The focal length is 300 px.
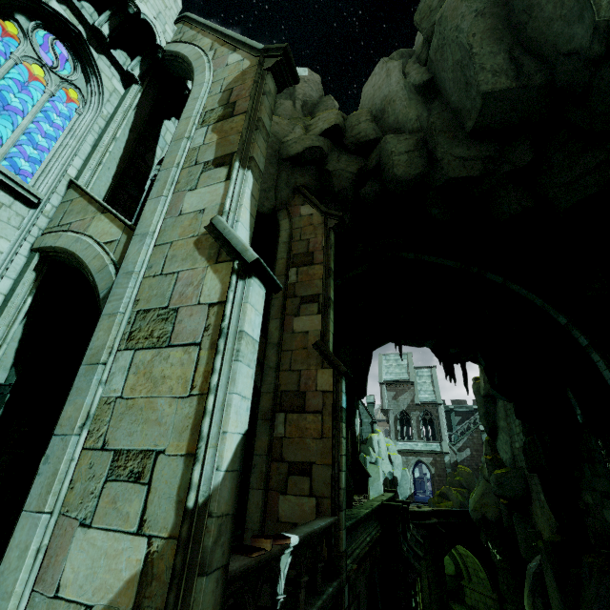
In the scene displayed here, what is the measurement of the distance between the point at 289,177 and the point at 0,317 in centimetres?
1114

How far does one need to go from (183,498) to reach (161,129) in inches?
486

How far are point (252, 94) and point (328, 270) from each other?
6.03 m

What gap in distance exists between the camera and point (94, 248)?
6.16 m

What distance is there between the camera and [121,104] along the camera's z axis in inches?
382

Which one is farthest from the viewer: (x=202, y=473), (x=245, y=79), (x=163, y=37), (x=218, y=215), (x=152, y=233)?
(x=163, y=37)

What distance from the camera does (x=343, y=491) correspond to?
26.5ft

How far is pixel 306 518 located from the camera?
7.86 meters

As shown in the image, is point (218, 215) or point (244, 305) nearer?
point (244, 305)

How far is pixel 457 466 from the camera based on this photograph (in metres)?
40.9

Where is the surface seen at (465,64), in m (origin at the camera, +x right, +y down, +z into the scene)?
(5.13, -7.69, 9.75)

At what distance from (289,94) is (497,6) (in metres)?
11.4

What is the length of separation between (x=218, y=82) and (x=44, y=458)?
8728mm

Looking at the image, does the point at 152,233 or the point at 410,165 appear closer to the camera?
the point at 152,233

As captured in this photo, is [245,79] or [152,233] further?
[245,79]

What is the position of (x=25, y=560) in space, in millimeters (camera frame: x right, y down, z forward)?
(-3149, 2881, 3434)

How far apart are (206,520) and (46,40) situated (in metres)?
16.4

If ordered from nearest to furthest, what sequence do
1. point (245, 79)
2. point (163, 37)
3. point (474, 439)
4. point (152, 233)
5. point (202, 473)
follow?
point (202, 473), point (152, 233), point (245, 79), point (163, 37), point (474, 439)

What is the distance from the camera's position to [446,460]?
134ft

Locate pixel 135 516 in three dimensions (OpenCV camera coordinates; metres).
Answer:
(-1.84, 2.30, 3.32)

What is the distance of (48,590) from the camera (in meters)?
3.27

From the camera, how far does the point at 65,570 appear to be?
10.9 ft

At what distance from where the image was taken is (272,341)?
1053 cm
